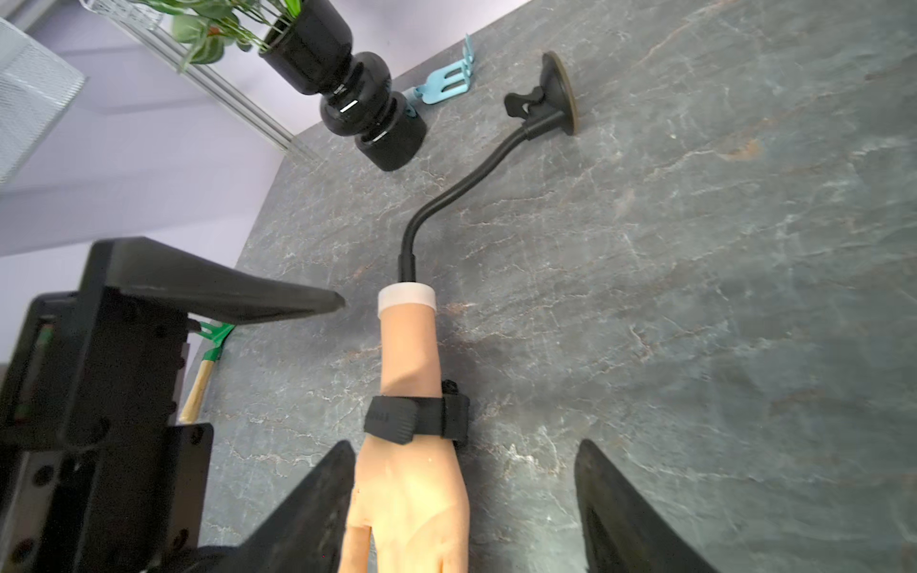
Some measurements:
Operator: wrist cam: the black gooseneck stalk near [546, 108] above or below the jaws' center line, how far
(in cm) Answer in JSON. Positive means down.
Robot: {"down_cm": -8.7}
Operator: wrist cam: the black vase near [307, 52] above or below the jaws' center line, how far
(in cm) Answer in JSON. Use signs: + is down.
Robot: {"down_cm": -13.5}
Operator: The black vase, relative to the gripper: left side or right side? Answer in JSON.
Robot: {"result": "left"}
Operator: What's the camera depth reading for the black gooseneck stalk near [546, 108] in cm? Answer in JSON.
Robot: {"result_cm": 29.0}
